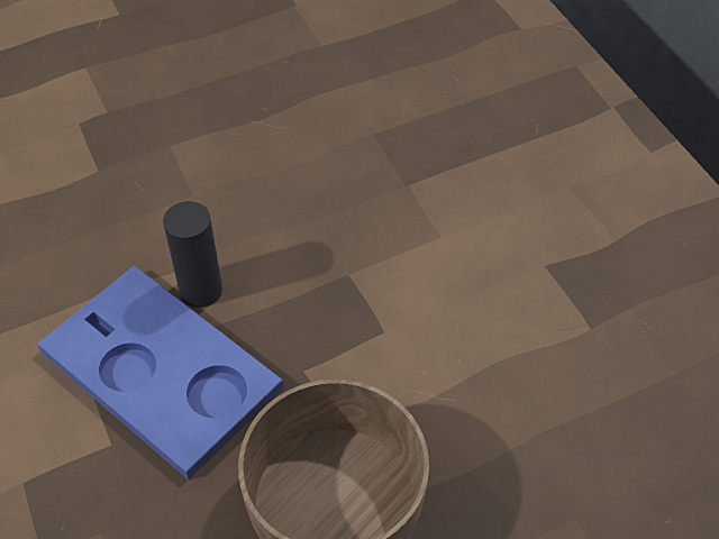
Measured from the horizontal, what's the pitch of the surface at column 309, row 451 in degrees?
0 degrees.
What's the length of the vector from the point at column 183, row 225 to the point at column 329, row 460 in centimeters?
14.1 cm.
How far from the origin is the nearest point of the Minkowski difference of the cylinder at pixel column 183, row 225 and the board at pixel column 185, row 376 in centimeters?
0.4 cm.
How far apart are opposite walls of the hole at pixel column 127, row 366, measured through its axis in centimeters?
3.0 cm.
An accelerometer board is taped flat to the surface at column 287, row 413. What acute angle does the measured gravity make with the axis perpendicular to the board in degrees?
88 degrees.
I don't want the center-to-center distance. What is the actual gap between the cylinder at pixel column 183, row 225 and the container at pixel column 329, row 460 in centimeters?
9.4 cm.
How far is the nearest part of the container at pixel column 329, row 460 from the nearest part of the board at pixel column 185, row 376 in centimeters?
2.2 cm.
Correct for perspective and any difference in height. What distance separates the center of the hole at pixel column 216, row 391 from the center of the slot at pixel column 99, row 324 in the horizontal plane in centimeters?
7.8 cm.
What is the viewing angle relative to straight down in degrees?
37 degrees.
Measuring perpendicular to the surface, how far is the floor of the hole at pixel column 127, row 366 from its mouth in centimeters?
0.7 cm.
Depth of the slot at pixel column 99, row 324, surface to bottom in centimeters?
0.7 cm.
